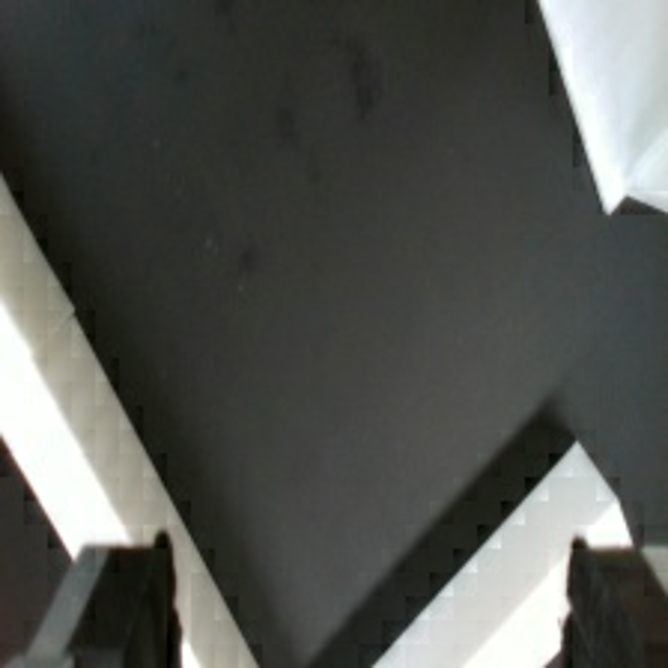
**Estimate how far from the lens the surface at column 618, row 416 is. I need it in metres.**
0.208 metres

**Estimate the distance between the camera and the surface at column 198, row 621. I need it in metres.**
0.192 metres

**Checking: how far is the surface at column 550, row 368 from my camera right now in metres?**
0.202 metres

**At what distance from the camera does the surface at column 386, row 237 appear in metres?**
0.190 metres

